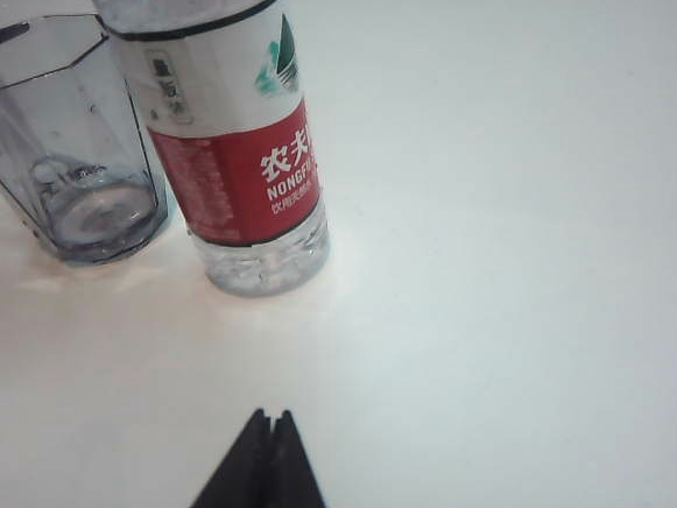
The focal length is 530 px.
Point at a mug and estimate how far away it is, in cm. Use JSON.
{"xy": [55, 135], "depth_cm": 21.9}
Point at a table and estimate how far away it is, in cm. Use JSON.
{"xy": [502, 240], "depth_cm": 25.0}
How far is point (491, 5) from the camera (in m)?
0.458
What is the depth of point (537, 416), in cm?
18.6
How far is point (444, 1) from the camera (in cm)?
47.5
